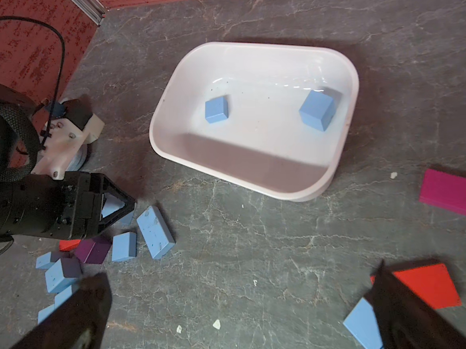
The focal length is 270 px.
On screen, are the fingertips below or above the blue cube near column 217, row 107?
Below

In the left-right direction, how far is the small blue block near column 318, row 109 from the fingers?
Right: 9.0 cm

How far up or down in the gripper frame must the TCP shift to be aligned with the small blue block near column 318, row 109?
Down: 2.2 cm

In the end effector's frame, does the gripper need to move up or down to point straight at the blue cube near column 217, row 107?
Down

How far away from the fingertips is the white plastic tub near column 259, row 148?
26.1 cm

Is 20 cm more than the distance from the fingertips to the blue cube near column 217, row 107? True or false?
False

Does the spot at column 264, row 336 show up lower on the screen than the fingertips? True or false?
True

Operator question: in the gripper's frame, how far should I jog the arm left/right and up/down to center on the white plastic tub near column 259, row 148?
Right: 2.7 cm and down: 8.0 cm

